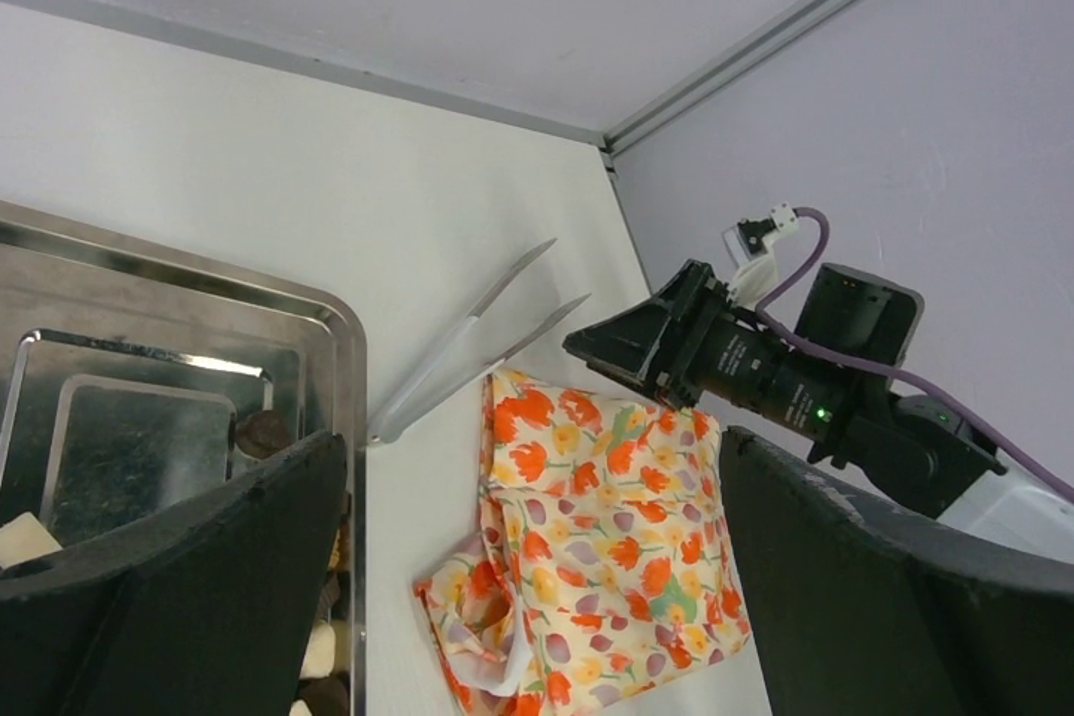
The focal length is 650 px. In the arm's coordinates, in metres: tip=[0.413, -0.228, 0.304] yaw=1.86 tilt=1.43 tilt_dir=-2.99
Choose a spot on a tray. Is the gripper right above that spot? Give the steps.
Tray: pixel (94, 346)
Spot straight below the gripper: (157, 591)
Gap right in the image ≈ -0.063 m
Gap up in the image ≈ 0.121 m
Image right, in the arm's axes = (cos(yaw), sin(yaw)) = (cos(1.86), sin(1.86)) = (-0.285, 0.958)
Image up, in the arm's axes = (-sin(yaw), cos(yaw)) = (-0.958, -0.285)
Move = gap right × image right + gap up × image up = -0.063 × (-0.285, 0.958) + 0.121 × (-0.958, -0.285) = (-0.098, -0.095) m
New position = tip + move = (0.413, -0.228) + (-0.098, -0.095) = (0.315, -0.323) m
Distance to move = √((-0.098)² + (-0.095)²) = 0.136 m
Lined up (within 0.02 m)? 0.136 ≥ 0.02, so no
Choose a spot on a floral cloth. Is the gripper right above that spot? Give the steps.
Floral cloth: pixel (600, 543)
Spot straight below the gripper: (157, 591)
Gap right in the image ≈ 0.340 m
Gap up in the image ≈ 0.073 m
Image right, in the arm's axes = (cos(yaw), sin(yaw)) = (cos(1.86), sin(1.86)) = (-0.285, 0.958)
Image up, in the arm's axes = (-sin(yaw), cos(yaw)) = (-0.958, -0.285)
Move = gap right × image right + gap up × image up = 0.340 × (-0.285, 0.958) + 0.073 × (-0.958, -0.285) = (-0.167, 0.305) m
New position = tip + move = (0.413, -0.228) + (-0.167, 0.305) = (0.246, 0.077) m
Distance to move = √((-0.167)² + 0.305²) = 0.348 m
Lined up (within 0.02 m)? 0.348 ≥ 0.02, so no
